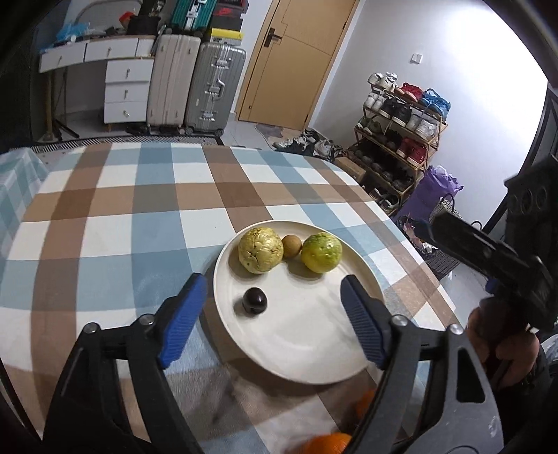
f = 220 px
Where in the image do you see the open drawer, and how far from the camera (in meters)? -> not found
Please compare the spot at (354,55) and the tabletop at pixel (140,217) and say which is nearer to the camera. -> tabletop at pixel (140,217)
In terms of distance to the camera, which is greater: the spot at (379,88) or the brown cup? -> brown cup not found
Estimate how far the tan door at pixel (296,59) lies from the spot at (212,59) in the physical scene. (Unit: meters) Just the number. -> 1.29
